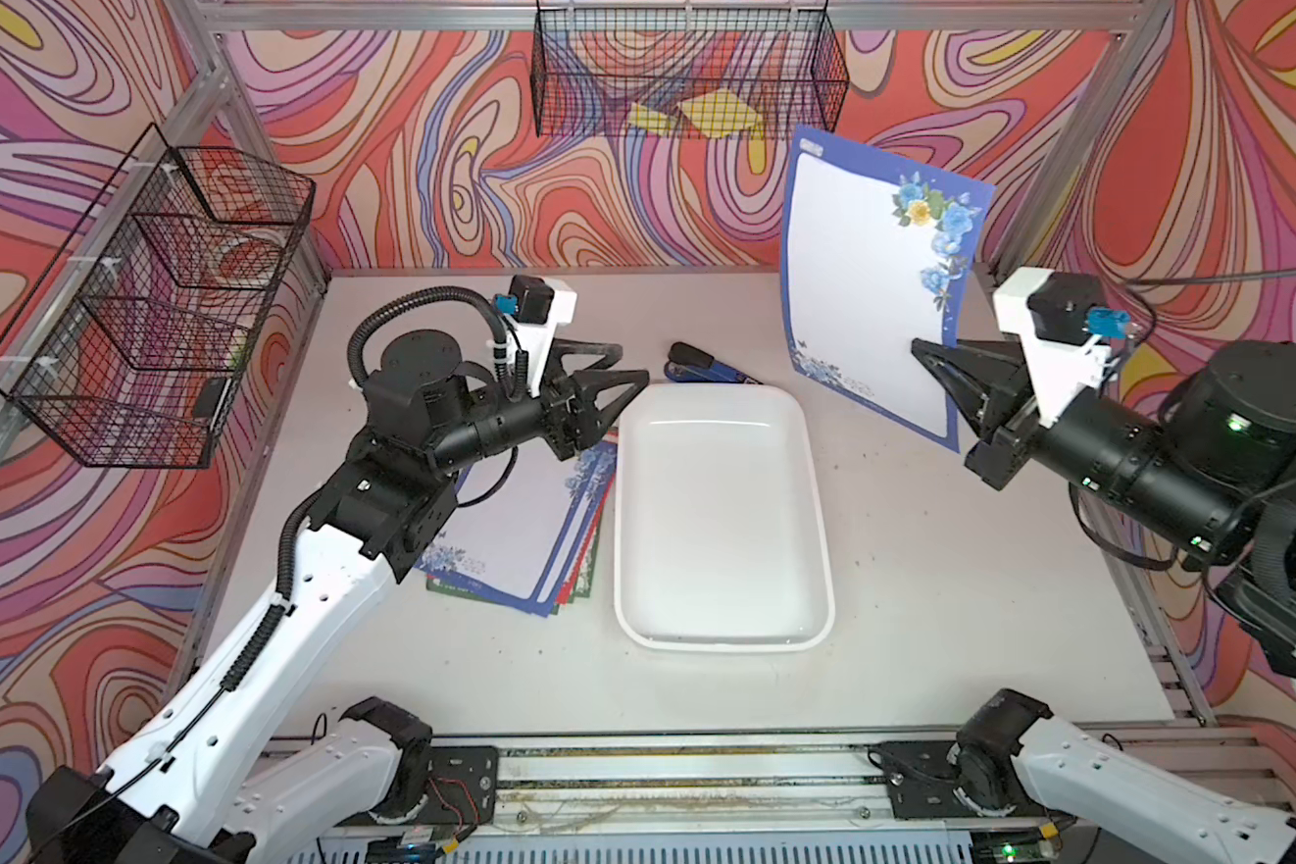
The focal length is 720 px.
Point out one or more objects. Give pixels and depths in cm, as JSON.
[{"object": "yellow sticky note small", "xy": [659, 125], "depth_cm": 85.1}, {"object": "yellow sticky note large", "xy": [719, 114], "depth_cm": 92.5}]
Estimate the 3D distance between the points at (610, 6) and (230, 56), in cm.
51.3
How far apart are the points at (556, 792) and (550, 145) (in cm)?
83.9
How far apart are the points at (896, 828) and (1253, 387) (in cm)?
61.0
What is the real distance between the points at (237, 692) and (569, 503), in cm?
55.2
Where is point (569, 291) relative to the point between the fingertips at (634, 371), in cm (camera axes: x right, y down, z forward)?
-5.3, -6.7, -7.9
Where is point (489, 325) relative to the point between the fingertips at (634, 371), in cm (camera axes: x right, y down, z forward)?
-11.0, -3.9, -10.7
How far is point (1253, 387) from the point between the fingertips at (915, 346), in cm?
20.1
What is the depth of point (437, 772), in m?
0.749
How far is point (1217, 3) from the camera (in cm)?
82.5
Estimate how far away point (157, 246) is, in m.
0.794
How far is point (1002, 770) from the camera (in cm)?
65.1
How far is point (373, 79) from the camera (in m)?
0.999
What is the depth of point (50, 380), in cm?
64.9
